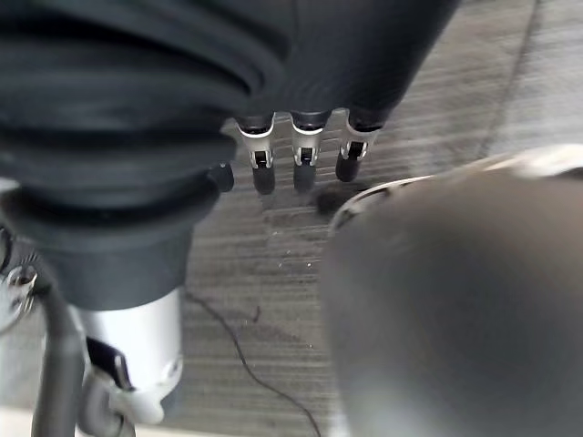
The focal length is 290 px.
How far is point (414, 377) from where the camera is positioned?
0.307 feet

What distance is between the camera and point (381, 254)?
0.123 metres

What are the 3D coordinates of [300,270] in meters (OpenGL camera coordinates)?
(0.054, -0.091, -0.693)

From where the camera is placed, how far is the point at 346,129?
0.483ft

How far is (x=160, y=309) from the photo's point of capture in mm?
70

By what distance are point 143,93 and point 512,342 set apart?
0.357ft

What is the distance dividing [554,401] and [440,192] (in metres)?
0.075

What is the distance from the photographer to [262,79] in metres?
0.072

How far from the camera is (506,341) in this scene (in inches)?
3.23

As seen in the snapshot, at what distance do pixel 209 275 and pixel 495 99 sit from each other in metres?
0.709

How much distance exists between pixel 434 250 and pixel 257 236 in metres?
0.593

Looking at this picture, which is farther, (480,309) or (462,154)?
(462,154)

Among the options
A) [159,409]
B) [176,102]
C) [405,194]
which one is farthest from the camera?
[405,194]

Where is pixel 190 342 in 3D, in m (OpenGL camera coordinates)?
(-0.243, -0.306, -0.804)

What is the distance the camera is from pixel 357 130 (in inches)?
5.53

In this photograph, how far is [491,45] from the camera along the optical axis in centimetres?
51.2

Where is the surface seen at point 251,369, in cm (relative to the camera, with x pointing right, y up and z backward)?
(-7.2, -37.4, -79.2)

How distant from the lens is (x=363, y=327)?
0.380 feet

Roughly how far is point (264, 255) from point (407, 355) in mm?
606

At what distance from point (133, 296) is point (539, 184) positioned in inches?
5.14

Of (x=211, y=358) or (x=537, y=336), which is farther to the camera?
(x=211, y=358)

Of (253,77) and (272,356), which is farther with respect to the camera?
(272,356)

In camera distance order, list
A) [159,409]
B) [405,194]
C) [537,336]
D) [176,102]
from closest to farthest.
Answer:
[176,102]
[537,336]
[159,409]
[405,194]
